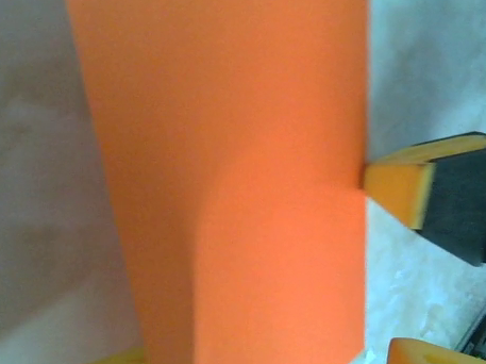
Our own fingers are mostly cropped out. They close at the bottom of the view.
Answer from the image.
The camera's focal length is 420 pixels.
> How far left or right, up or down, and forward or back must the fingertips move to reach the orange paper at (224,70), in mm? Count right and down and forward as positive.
(-23, -51, +75)
